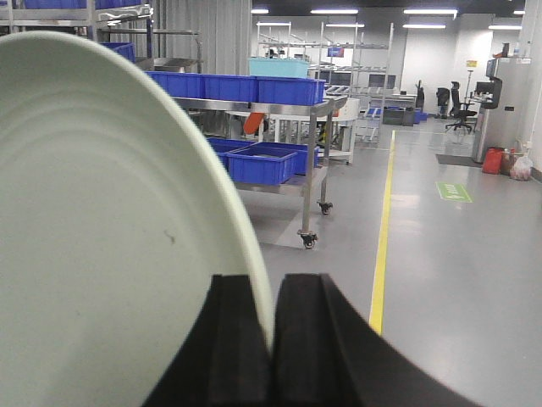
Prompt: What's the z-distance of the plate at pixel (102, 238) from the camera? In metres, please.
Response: Around 0.151 m.

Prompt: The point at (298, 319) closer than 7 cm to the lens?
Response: No.

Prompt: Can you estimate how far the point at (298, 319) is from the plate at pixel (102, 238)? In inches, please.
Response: Around 3.5 in.

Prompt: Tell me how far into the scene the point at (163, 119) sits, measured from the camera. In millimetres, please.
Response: Around 130 mm.

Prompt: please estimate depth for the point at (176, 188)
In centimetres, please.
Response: Around 13.7 cm.

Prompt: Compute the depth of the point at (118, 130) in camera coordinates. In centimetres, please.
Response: Around 14.3 cm.

